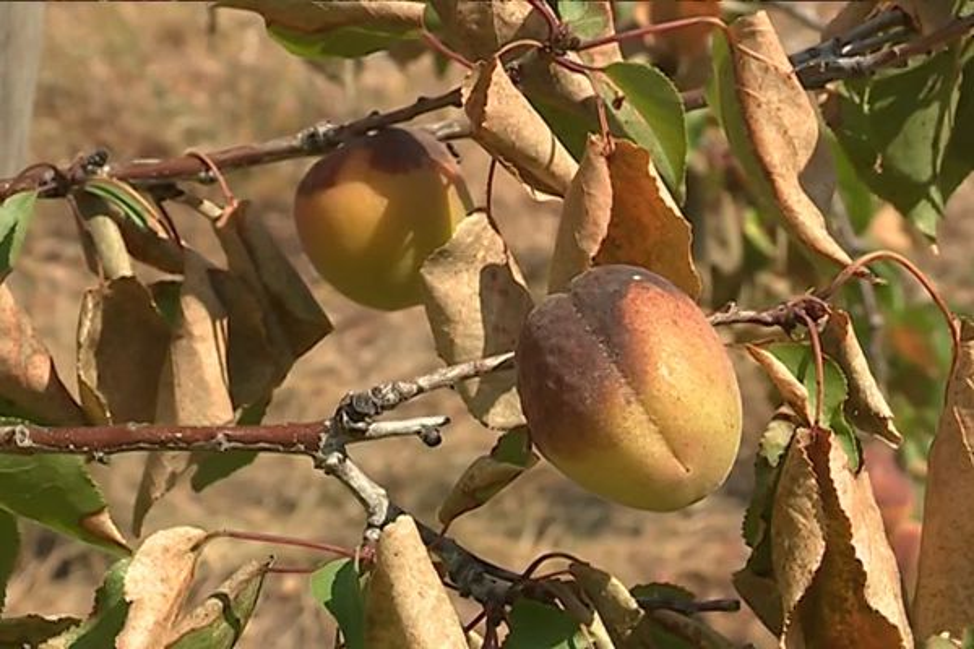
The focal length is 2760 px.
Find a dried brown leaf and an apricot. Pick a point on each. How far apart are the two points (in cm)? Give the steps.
Dried brown leaf: pixel (190, 382), depth ≈ 56.9 cm
Apricot: pixel (630, 388), depth ≈ 48.4 cm
Difference in the image plane ≈ 8.6 cm
Depth difference = 56.9 - 48.4 = 8.5 cm
Distance = √(difference in the image plane² + depth difference²) = √(8.6² + 8.5²) = 12.1 cm
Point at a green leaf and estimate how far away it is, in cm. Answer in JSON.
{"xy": [338, 41], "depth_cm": 59.8}
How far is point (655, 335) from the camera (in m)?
0.486
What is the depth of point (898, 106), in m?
0.603
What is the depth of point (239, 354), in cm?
59.6
